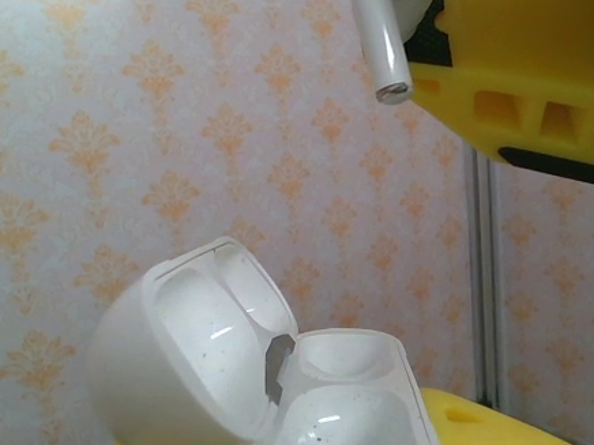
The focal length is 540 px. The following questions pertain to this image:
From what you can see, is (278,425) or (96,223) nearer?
(278,425)

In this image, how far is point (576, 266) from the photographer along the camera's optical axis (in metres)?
0.727

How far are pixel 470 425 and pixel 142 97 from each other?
49.7cm

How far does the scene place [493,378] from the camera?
2.815 feet

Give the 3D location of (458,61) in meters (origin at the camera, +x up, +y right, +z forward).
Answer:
(0.028, 0.029, 0.093)

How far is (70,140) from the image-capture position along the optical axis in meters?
0.483

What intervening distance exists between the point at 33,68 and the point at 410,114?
0.468 meters

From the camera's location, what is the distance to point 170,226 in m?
0.544

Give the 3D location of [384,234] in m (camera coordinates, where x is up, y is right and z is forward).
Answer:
(-0.017, 0.120, 0.725)

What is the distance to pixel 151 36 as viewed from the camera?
0.517 metres

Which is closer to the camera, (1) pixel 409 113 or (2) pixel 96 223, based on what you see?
(2) pixel 96 223

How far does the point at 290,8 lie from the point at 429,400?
592 millimetres

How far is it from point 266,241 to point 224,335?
0.546 meters

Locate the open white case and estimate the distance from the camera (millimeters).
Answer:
(331, 430), 60 millimeters

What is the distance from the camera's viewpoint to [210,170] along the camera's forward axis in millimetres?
565

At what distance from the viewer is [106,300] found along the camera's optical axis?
513 mm

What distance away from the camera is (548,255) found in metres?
0.759

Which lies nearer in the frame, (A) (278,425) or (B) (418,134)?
(A) (278,425)
